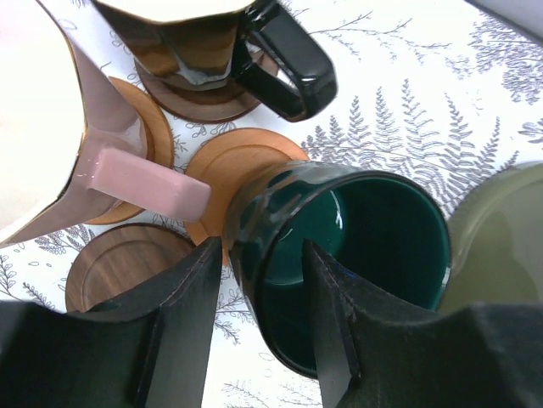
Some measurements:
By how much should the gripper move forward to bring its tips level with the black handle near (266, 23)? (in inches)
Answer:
1.3 inches
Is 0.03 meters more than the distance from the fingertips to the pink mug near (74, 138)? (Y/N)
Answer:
N
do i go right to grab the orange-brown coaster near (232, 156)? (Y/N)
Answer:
N
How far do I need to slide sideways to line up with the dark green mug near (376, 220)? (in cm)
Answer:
right: 6.0 centimeters
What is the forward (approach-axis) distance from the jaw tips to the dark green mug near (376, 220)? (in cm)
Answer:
2.6 centimeters
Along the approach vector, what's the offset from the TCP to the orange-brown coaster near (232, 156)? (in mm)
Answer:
75 millimeters
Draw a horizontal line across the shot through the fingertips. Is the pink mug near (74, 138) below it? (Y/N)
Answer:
N
